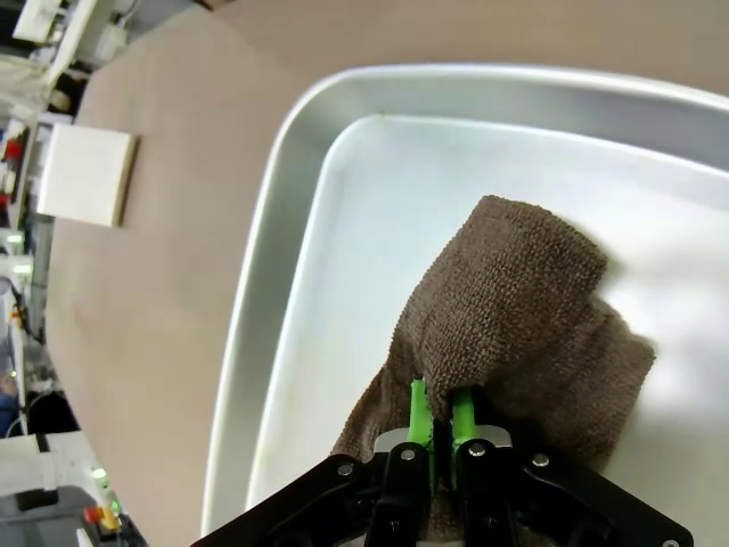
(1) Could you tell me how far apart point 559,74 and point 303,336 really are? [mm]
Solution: ~173 mm
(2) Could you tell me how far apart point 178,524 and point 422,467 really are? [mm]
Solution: ~334 mm
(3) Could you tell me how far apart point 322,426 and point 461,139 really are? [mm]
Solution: ~155 mm
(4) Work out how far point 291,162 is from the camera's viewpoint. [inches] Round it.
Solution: ~8 in
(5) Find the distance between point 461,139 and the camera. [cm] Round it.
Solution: ~17 cm
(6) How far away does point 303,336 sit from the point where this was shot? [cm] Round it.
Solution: ~22 cm
